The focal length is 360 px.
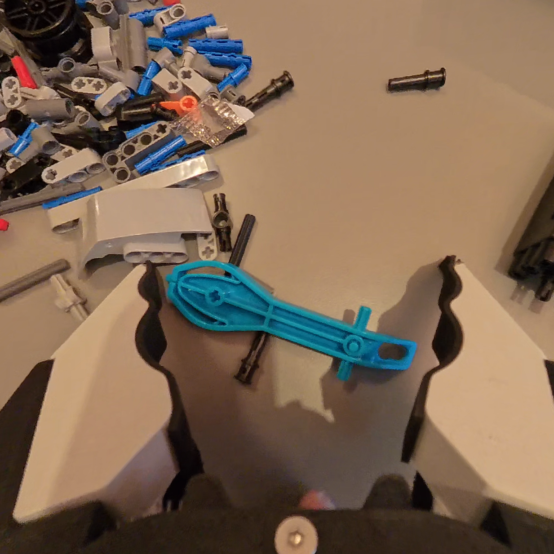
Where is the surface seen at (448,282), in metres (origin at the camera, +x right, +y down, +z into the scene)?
(0.058, 0.002, 0.117)

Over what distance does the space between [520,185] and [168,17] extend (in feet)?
0.570

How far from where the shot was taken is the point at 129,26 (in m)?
0.171

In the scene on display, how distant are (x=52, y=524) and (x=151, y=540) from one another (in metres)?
0.018

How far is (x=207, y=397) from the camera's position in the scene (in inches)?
5.55

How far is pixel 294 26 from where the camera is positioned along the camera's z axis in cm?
17.3

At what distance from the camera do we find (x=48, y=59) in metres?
0.171

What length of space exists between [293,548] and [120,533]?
2.4cm

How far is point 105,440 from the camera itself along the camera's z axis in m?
0.067

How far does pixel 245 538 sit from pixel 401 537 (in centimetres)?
2.1

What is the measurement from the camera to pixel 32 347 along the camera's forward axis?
0.491 feet

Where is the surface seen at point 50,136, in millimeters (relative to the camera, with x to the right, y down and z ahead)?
(-92, -57, 158)

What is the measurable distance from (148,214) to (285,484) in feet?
0.376

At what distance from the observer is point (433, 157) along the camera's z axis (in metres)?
0.155

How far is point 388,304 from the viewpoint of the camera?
0.143 meters

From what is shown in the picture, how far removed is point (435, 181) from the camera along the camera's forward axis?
153 millimetres

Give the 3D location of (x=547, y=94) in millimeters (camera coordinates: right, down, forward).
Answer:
(122, -81, 157)
